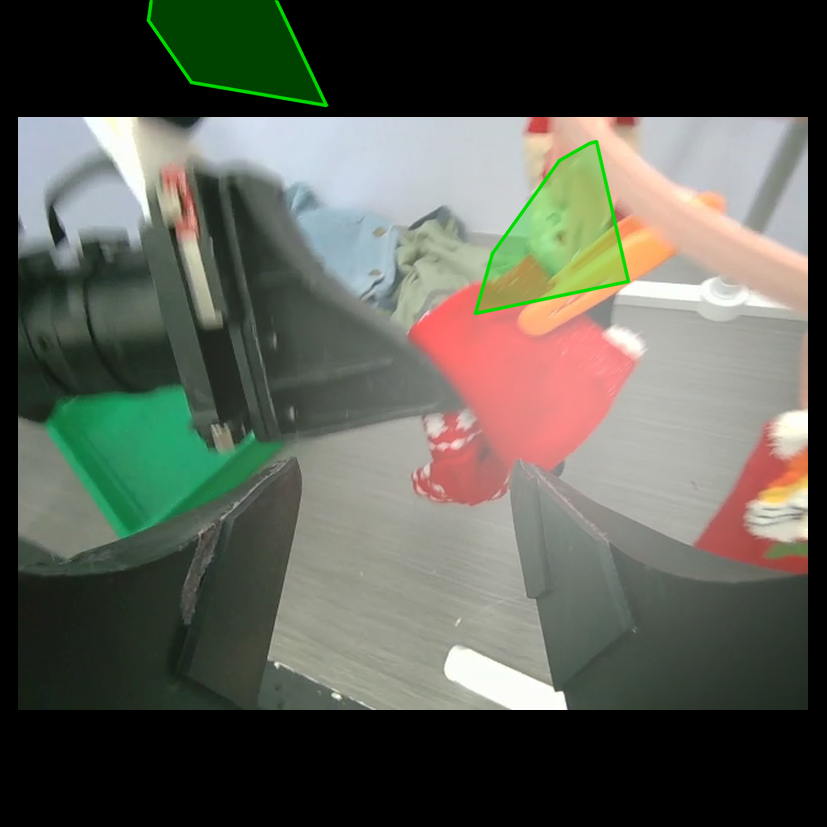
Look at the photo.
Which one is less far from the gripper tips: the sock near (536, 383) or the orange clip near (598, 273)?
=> the sock
